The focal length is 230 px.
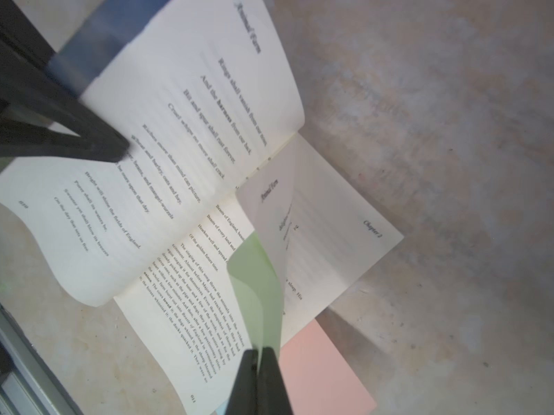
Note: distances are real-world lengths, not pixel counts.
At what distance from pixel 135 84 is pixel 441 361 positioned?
0.25 m

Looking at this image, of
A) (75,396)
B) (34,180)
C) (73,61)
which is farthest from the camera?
(75,396)

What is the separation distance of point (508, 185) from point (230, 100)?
0.19 metres

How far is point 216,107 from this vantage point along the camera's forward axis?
13.8 cm

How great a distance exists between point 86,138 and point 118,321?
16.6 centimetres

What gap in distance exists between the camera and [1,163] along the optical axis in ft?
0.42

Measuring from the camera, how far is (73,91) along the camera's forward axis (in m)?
0.11

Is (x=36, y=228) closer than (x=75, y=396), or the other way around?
(x=36, y=228)

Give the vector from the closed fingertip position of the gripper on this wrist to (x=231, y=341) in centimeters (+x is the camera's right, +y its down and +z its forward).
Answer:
(-2.9, 4.9, 9.3)

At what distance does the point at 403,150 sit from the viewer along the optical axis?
0.598ft

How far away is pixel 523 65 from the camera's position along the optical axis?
17.7 centimetres

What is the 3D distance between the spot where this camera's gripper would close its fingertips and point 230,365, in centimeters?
11.9

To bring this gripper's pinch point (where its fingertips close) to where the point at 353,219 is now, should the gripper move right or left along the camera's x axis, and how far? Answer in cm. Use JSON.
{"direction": "right", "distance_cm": 6.5}

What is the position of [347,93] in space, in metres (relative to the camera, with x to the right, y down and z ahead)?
(0.053, -0.082, 0.189)

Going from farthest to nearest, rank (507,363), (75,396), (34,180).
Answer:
(75,396) → (507,363) → (34,180)

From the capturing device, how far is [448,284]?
0.17 metres

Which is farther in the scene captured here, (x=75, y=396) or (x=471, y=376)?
(x=75, y=396)

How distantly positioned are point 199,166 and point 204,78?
0.05 m

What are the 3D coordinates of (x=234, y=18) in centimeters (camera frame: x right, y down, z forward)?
(-2.3, -9.1, 12.2)

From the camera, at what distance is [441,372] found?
0.561 feet

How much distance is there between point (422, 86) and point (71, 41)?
215 mm

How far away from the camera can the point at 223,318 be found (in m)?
0.19

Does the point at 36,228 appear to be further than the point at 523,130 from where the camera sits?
No

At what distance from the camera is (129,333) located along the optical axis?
19.9cm

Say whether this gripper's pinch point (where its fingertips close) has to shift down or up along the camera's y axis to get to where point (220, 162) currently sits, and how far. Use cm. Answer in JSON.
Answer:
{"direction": "up", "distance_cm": 8.2}

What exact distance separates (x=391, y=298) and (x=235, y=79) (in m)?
0.17

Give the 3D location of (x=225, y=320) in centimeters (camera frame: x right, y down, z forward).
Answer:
(-4.4, 8.8, 18.7)
